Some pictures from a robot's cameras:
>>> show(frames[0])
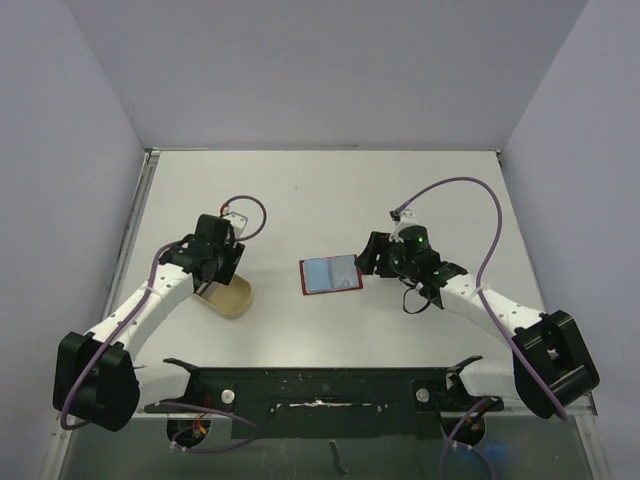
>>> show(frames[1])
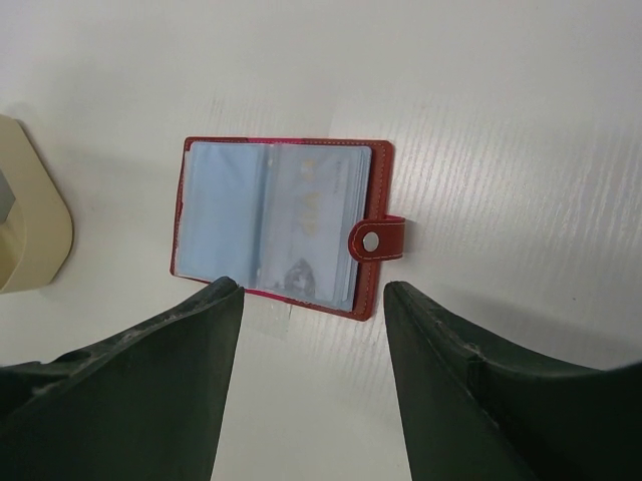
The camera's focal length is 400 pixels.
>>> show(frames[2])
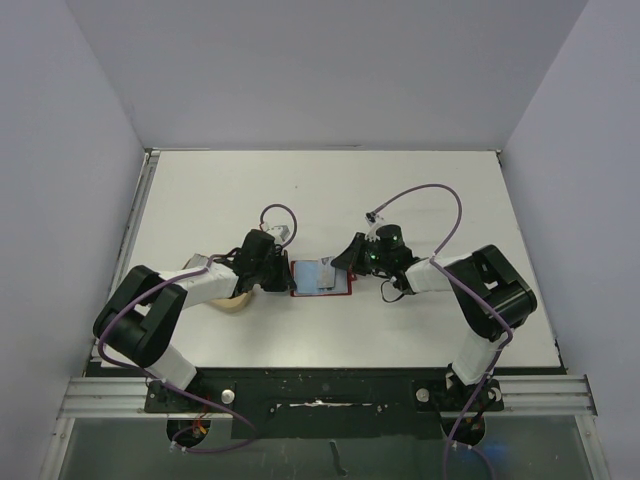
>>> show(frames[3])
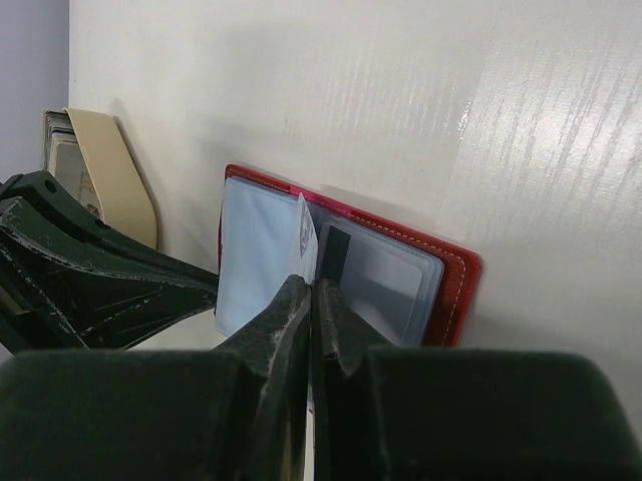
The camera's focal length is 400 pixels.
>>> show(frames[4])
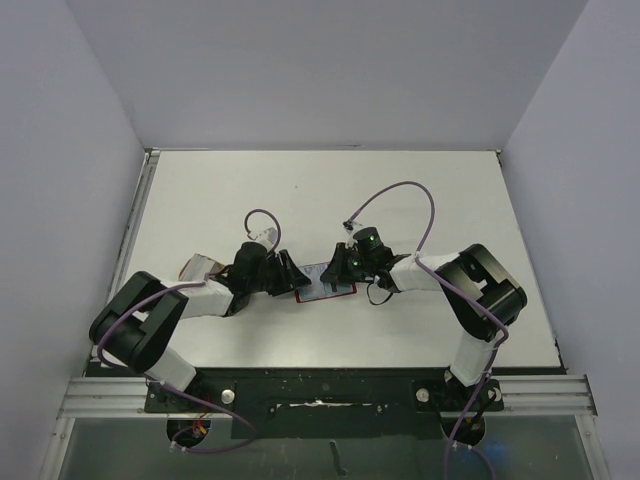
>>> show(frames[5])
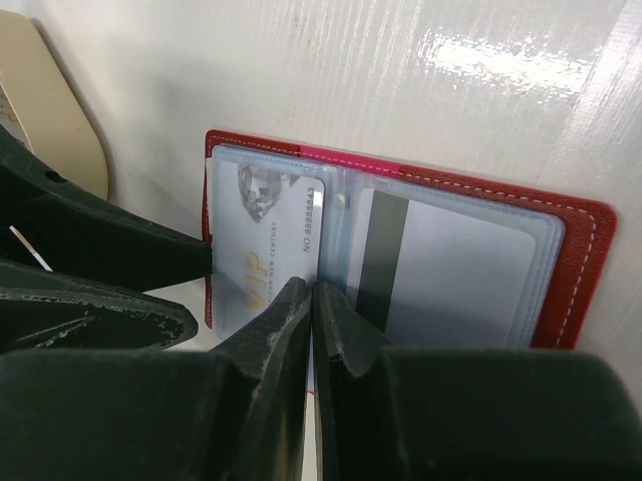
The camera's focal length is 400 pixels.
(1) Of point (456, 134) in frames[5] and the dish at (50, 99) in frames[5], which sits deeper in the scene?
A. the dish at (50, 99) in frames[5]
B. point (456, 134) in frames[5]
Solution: A.
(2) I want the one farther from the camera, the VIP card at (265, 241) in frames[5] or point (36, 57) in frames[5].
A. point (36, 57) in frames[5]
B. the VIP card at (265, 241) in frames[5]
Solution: A.
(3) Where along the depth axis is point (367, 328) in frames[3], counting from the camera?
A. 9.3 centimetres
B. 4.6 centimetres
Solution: A.
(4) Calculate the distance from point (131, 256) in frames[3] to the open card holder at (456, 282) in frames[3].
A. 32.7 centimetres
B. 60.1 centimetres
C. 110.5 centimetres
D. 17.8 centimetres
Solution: D.
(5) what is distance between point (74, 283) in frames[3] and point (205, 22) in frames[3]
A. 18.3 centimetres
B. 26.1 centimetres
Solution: A.
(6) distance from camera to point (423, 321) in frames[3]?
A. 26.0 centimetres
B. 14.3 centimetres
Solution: B.
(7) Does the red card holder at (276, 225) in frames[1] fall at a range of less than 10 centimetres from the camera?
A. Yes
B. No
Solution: B.
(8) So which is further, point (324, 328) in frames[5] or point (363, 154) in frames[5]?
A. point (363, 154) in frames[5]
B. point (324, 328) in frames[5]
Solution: A.
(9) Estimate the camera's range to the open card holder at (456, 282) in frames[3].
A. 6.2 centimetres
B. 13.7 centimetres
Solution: B.
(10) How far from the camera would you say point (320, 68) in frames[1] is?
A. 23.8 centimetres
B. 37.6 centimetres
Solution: A.
